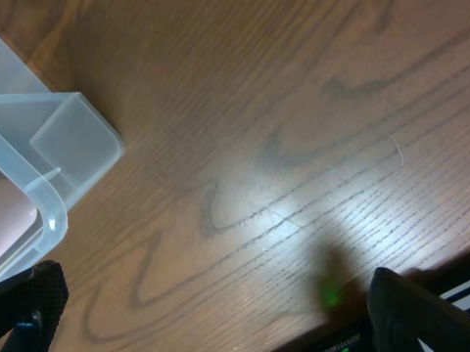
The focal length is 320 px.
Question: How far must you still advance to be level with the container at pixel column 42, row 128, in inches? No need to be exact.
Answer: ~9in

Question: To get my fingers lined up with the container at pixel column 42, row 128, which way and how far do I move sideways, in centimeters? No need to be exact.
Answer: left: 16cm

